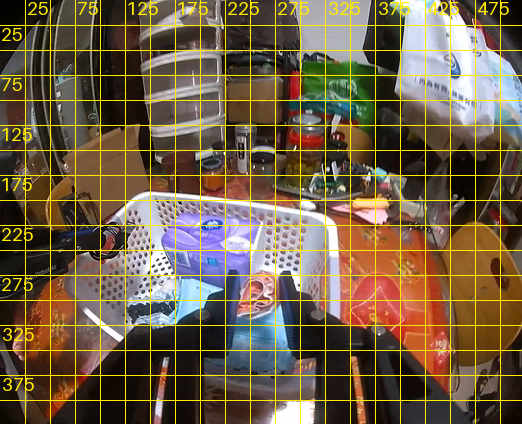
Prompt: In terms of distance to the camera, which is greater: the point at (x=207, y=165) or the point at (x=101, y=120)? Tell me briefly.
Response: The point at (x=101, y=120) is farther.

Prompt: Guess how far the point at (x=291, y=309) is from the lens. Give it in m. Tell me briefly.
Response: I'd estimate 0.09 m.

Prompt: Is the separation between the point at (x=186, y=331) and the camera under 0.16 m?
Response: yes

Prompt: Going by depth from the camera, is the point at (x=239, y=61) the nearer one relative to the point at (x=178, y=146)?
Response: no

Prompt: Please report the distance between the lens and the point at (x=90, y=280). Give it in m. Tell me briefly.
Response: Maybe 0.19 m.

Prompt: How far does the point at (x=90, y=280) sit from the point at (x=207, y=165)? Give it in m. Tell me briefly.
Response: That's roughly 0.37 m.

